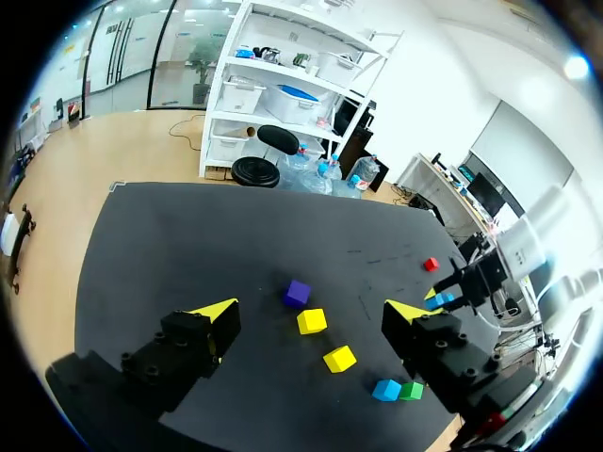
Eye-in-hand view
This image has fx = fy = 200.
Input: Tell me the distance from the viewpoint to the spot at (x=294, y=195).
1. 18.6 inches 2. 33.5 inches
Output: 1
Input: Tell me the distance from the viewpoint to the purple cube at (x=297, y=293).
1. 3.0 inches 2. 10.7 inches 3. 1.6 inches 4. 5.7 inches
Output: 2
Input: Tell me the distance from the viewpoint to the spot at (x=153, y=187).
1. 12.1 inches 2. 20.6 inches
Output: 1
